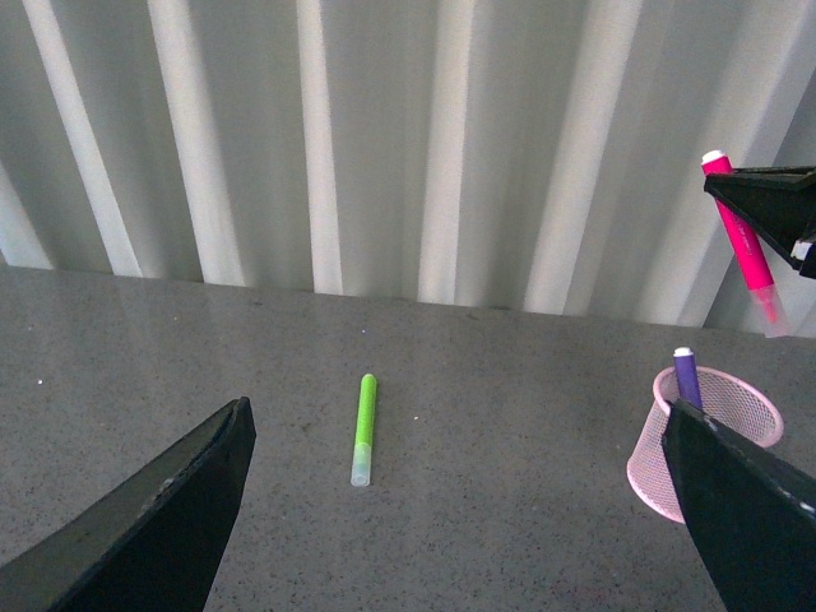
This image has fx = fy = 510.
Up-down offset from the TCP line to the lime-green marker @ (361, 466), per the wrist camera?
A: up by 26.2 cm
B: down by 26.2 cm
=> B
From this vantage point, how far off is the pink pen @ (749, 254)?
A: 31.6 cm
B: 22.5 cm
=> A
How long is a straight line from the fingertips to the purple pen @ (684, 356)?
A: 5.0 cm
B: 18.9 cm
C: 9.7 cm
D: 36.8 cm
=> D
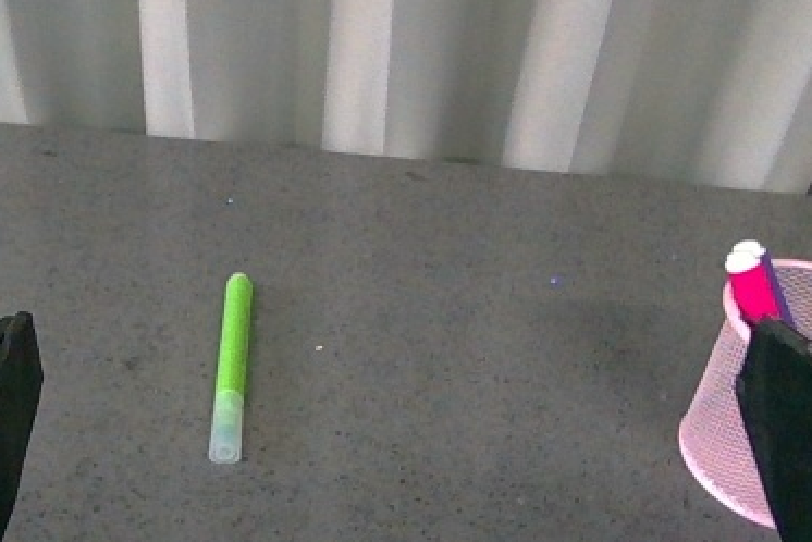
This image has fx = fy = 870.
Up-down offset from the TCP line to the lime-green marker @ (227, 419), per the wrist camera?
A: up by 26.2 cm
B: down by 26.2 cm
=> B
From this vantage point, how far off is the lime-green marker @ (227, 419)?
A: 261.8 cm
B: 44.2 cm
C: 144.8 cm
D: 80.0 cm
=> B
